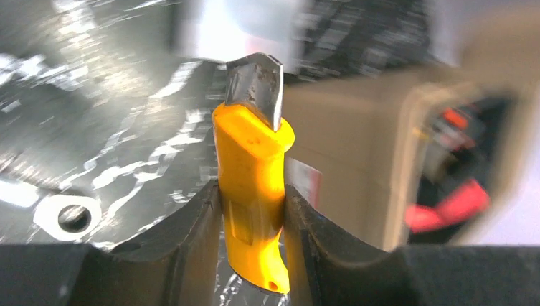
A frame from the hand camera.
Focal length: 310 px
what is distance of pixel [226, 154] to the camera
(Unit: inches)
Answer: Around 4.7 inches
Compare pixel [352, 43] with pixel [241, 206]: which one is closer to the camera?
Answer: Pixel [241, 206]
Where along the depth axis is pixel [235, 20], counting from the camera (inches)?
Answer: Around 10.1 inches
